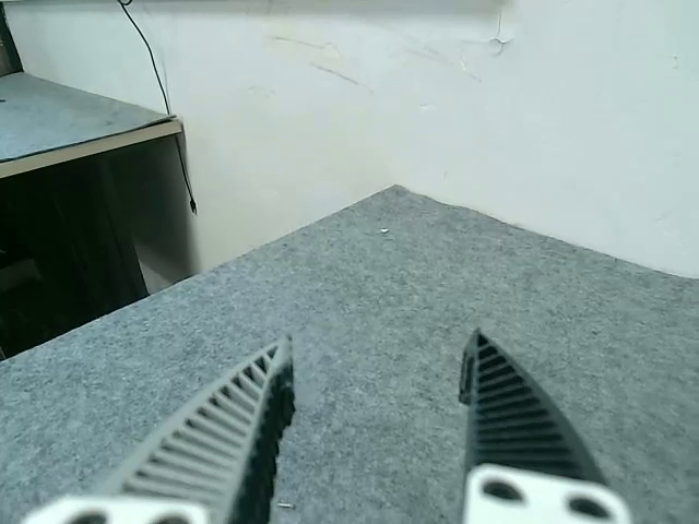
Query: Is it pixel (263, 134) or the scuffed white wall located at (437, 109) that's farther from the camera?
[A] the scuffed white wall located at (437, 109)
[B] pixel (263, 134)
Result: B
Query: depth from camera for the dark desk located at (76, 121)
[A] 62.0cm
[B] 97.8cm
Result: B
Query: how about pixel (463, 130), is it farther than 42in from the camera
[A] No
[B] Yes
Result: A
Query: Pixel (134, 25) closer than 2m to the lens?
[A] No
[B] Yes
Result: B
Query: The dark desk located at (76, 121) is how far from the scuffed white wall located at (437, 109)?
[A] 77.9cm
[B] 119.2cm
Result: A
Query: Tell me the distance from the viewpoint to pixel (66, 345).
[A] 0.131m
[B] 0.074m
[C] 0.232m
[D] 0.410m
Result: D
